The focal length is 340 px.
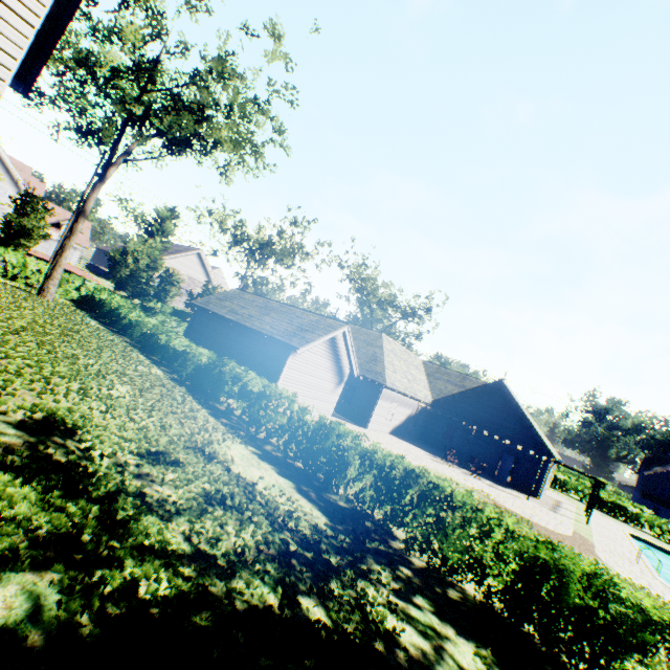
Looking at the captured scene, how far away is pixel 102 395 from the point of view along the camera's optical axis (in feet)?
24.6

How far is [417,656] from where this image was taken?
4703 mm

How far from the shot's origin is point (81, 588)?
9.18ft

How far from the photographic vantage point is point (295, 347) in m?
16.1

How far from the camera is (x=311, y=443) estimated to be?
1016 cm

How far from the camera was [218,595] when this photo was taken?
12.4 ft

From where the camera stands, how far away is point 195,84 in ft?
69.1

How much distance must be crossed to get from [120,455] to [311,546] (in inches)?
147

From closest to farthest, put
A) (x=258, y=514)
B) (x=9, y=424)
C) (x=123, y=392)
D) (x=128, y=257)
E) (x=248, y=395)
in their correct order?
(x=9, y=424) < (x=258, y=514) < (x=123, y=392) < (x=248, y=395) < (x=128, y=257)

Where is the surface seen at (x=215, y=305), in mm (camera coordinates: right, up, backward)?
(-7973, 1984, -22281)

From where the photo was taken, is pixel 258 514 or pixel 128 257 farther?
pixel 128 257

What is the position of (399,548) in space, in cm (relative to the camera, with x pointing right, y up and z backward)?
(155, -513, -807)

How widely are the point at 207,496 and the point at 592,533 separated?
1010 inches

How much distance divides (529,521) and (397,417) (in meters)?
11.8

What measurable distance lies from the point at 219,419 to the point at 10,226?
25.5 metres

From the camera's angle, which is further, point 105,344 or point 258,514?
point 105,344

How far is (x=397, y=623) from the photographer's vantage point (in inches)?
206

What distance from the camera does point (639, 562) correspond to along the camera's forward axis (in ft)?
59.6

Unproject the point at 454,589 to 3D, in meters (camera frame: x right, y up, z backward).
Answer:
(2.59, -5.51, -7.24)

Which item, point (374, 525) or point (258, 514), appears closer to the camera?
point (258, 514)

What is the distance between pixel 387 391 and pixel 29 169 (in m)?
57.7

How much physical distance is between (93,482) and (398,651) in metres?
4.68

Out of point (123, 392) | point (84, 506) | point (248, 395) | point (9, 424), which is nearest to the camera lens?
point (84, 506)
